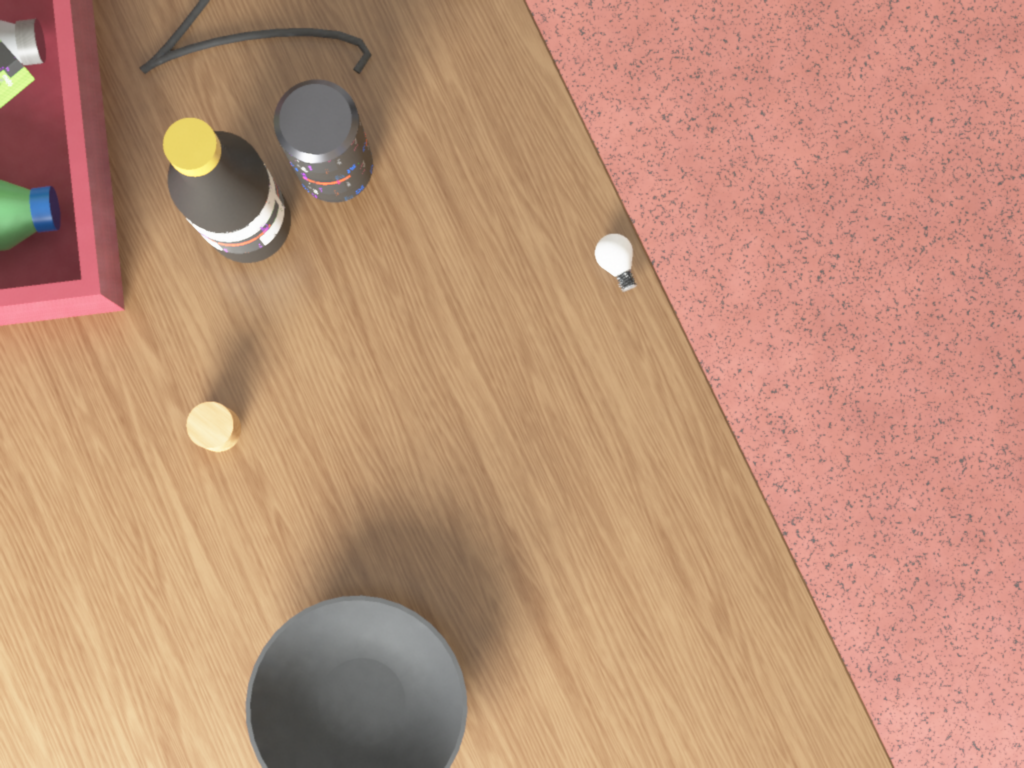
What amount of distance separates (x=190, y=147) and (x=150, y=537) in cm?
32.3

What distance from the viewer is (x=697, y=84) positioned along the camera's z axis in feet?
6.288

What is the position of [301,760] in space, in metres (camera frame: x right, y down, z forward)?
(-0.140, 0.250, 1.190)

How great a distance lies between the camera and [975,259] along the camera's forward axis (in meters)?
1.900

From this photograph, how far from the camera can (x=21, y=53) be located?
3.988 feet

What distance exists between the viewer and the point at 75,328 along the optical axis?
4.053 feet

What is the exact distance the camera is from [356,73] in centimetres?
125.4

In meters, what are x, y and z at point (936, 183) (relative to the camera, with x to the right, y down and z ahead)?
(0.451, -0.213, 1.907)

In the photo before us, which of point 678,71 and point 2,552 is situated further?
point 678,71

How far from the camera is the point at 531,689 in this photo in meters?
1.213

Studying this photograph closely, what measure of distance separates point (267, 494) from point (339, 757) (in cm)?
18.4

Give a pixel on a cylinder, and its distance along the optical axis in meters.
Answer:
[213,426], 1.192 meters

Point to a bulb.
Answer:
[617, 259]

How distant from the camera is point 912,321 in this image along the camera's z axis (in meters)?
1.893

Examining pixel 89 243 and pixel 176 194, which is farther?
pixel 89 243

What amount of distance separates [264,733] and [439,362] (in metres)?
0.275

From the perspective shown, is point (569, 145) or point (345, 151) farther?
point (569, 145)

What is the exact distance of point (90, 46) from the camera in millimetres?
1231

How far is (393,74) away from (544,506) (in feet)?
1.047
